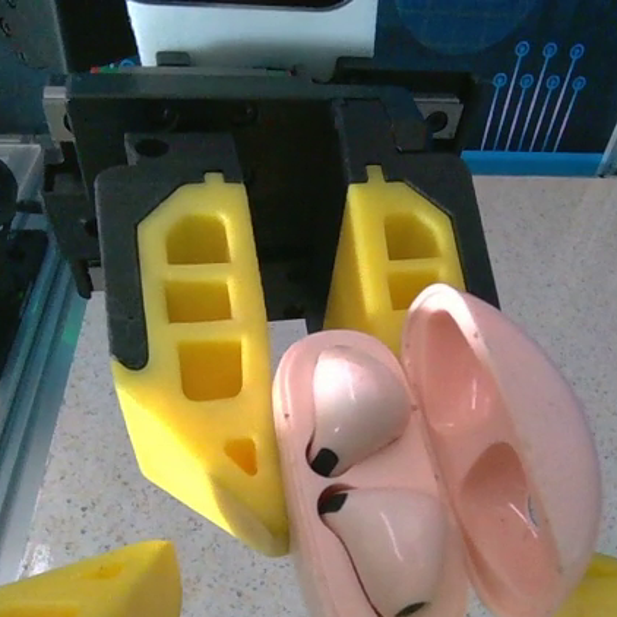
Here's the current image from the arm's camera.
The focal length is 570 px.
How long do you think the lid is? 41 mm
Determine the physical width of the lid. 22 mm
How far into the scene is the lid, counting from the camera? 74 mm
